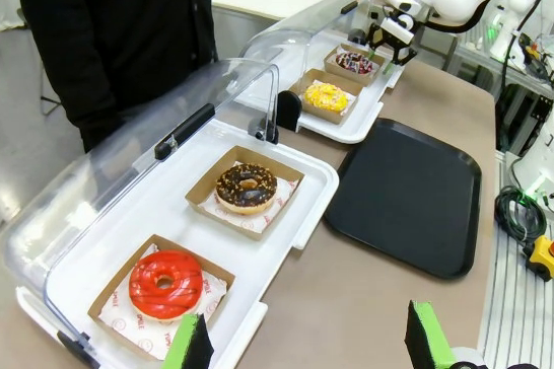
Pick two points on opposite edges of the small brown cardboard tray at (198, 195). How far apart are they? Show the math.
Actual size ≈ 13.2 cm
Opposite edges: (207, 171), (284, 209)
Size in the image = √((284 − 207)² + (209 − 171)²) = 86 px
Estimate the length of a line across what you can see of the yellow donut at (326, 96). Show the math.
Actual size ≈ 8.7 cm
Opposite edges: (305, 91), (347, 101)
Size in the image = √((347 − 305)² + (101 − 91)²) = 43 px
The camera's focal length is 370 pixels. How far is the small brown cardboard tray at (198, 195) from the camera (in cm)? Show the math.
Distance from the camera = focal length × actual size / size in the image = 370 × 13.2 / 86 = 56.8 cm
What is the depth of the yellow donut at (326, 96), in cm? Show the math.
Distance from the camera = focal length × actual size / size in the image = 370 × 8.7 / 43 = 74.9 cm
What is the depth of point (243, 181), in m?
0.544
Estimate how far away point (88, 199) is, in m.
0.323
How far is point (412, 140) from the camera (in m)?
0.717
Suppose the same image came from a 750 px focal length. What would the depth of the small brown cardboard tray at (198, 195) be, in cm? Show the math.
Distance from the camera = focal length × actual size / size in the image = 750 × 13.2 / 86 = 115.1 cm
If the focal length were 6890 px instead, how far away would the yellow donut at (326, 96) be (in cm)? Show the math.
Distance from the camera = focal length × actual size / size in the image = 6890 × 8.7 / 43 = 1394.0 cm
